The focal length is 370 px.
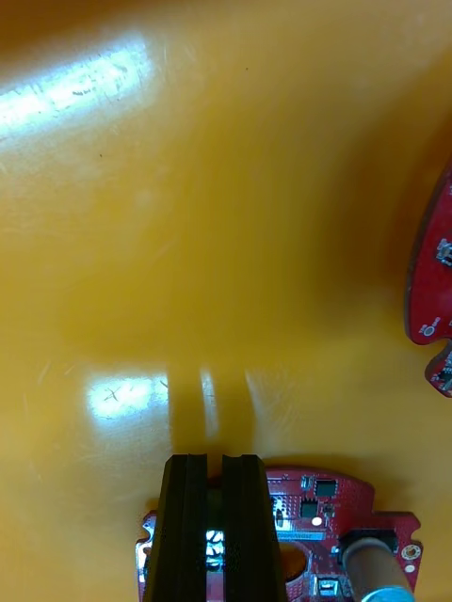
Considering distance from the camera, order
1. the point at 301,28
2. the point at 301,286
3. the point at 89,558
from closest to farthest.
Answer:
the point at 301,28, the point at 301,286, the point at 89,558

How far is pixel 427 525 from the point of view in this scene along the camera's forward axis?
12.7 centimetres

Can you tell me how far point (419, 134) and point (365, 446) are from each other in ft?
0.279

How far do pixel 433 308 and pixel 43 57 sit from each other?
8.5cm

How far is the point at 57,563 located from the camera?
0.124 m

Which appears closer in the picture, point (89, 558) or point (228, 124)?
point (228, 124)

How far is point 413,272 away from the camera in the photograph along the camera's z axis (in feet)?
0.224

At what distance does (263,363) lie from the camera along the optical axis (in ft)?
0.303

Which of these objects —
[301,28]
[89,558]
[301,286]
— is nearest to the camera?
[301,28]

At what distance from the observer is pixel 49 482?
0.107 m

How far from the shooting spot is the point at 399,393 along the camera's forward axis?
3.93 inches

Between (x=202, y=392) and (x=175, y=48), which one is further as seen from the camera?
(x=202, y=392)

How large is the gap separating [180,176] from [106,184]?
0.047 feet

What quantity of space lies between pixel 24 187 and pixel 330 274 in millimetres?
66

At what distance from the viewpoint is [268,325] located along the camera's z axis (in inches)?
3.45

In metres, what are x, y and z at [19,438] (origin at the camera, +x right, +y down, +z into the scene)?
(-0.053, 0.040, 0.099)

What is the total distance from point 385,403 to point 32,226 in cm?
9.8

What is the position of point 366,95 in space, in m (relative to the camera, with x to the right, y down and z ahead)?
(0.027, -0.036, 0.067)

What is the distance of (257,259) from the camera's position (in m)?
0.080

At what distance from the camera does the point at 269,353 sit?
0.299 ft

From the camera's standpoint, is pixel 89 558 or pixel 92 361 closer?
pixel 92 361

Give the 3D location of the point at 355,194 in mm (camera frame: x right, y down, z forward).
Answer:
(28, -20, 75)

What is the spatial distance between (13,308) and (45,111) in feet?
0.138
